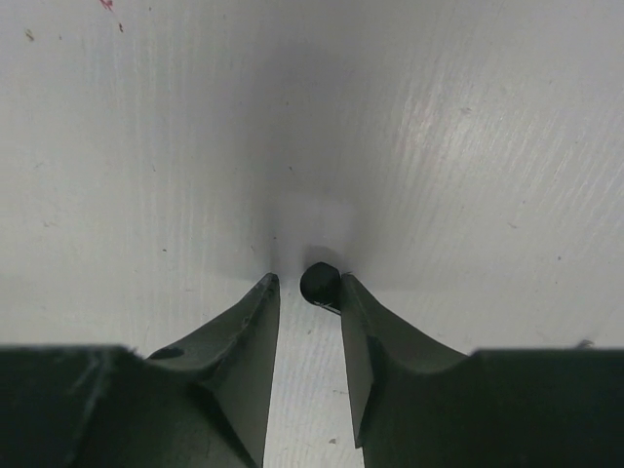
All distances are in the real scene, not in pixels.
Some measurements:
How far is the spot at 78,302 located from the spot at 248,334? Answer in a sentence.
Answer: distance from the spot at 78,302 to the spot at 248,334 is roughly 11.6 cm
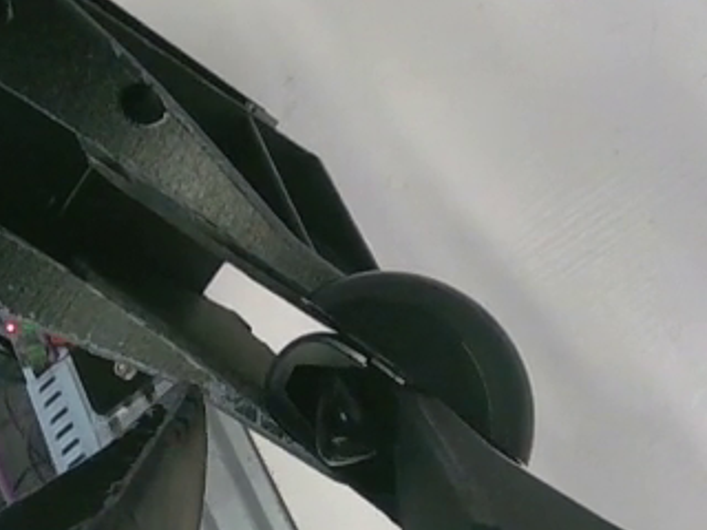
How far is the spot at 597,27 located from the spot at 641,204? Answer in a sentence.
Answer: distance from the spot at 597,27 to the spot at 641,204 is roughly 9.4 cm
